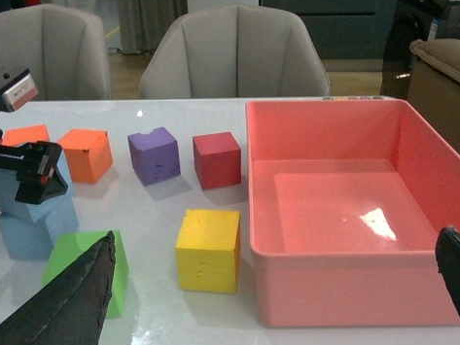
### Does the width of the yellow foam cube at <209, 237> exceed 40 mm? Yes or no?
Yes.

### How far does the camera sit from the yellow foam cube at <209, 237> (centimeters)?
Seen from the camera, the yellow foam cube at <209, 237> lies at a depth of 39.1 cm.

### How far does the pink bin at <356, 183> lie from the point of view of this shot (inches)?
The range from the camera to the pink bin at <356, 183> is 22.7 in.

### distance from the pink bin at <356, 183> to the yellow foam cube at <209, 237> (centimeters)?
The distance from the pink bin at <356, 183> to the yellow foam cube at <209, 237> is 28.4 cm.

